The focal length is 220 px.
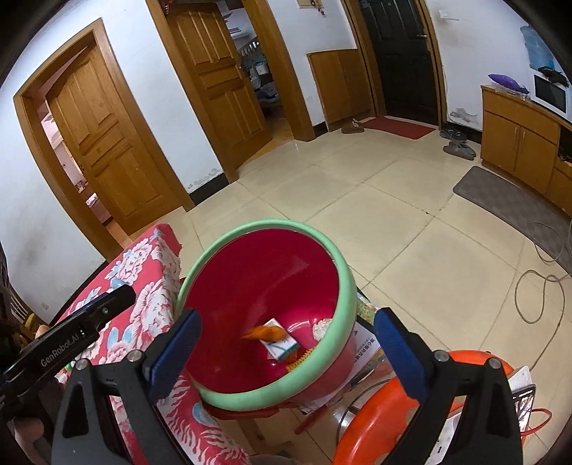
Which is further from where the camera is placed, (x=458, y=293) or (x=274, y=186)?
(x=274, y=186)

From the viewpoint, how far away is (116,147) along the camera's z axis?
1.328 m

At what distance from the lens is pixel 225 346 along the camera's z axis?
338 millimetres

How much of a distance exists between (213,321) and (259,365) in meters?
0.130

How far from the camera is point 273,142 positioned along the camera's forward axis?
2.292 m

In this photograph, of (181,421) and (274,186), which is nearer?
(181,421)

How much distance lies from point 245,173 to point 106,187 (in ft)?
4.611

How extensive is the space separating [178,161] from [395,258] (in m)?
1.631

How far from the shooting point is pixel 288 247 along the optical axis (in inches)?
12.61

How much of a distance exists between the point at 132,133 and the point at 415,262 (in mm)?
2124

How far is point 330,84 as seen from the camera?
1.723 m

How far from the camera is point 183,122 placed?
4.402 ft

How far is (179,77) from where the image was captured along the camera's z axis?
3.661 ft

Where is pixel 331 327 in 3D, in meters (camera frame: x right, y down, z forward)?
(0.037, 0.066, 0.173)

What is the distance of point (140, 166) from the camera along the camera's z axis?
1.510m

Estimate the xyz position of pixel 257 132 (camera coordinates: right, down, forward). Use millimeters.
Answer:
(-330, -1289, 2187)

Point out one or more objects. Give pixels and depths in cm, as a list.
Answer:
- basin (349, 283): 20.2 cm
- small white box (281, 343): 36.8 cm
- orange stool (386, 411): 17.3 cm

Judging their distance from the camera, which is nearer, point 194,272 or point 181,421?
point 181,421
